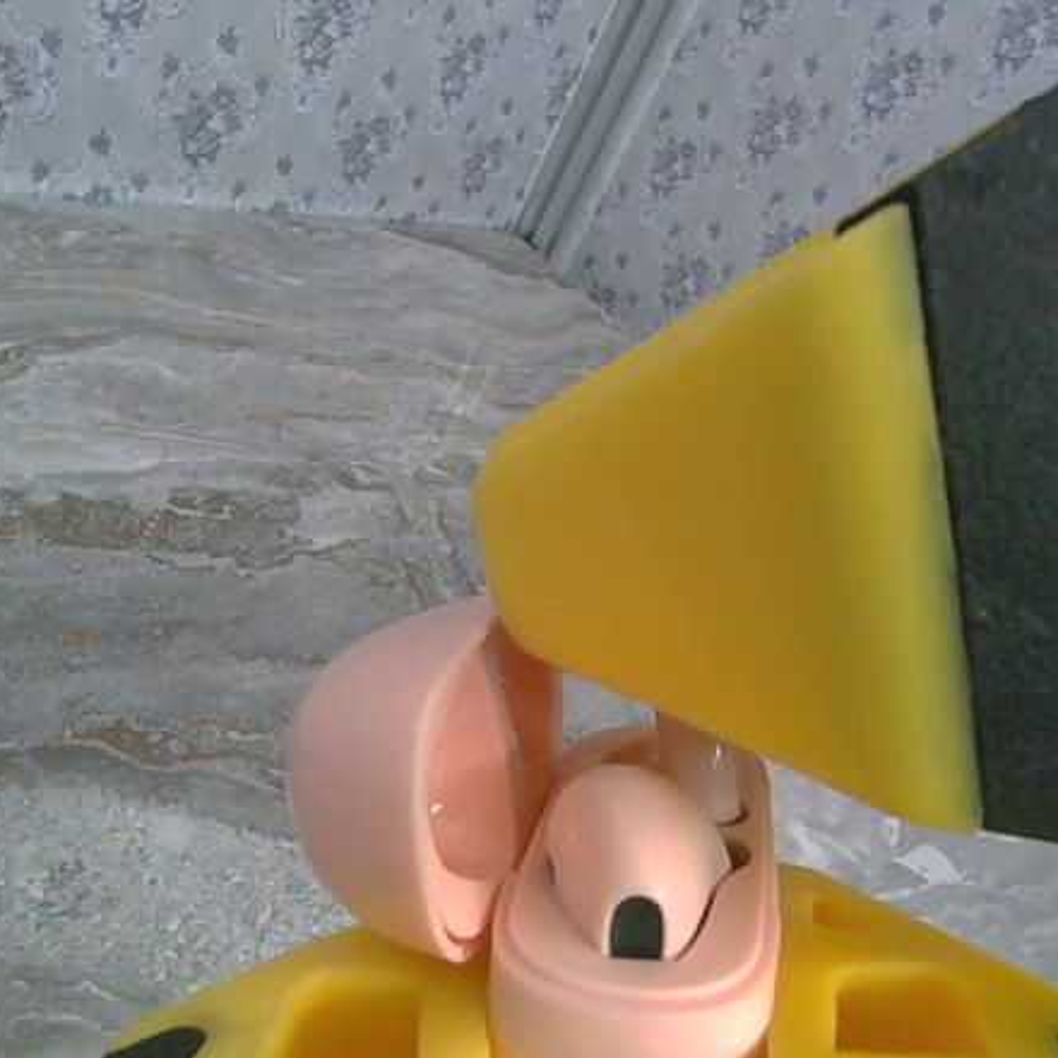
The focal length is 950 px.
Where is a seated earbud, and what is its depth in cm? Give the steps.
Position in the image: (636, 852)
Opposite edges: (548, 818), (707, 903)
Size in pixels = sqrt((707 - 548)**2 + (903 - 818)**2) = 180 px
Actual size ~ 1.2 cm
Distance from the camera = focal length * actual size / size in pixels = 950 * 1.2 / 180 = 6.3 cm
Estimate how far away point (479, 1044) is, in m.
0.06
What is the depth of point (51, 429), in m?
0.35
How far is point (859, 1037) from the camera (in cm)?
6.9
